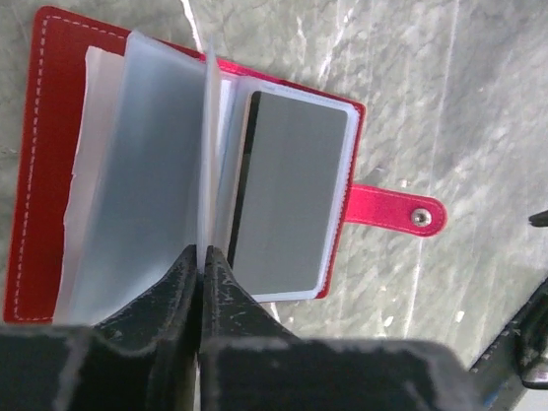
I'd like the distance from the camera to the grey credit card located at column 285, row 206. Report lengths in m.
0.186 m
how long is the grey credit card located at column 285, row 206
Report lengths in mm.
85 mm
